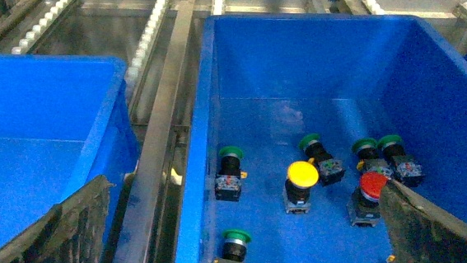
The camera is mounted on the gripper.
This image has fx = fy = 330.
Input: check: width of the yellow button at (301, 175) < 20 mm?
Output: no
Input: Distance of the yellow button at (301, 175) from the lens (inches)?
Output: 16.4
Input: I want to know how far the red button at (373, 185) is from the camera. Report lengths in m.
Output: 0.397
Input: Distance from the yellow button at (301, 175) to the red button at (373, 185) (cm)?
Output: 8.5
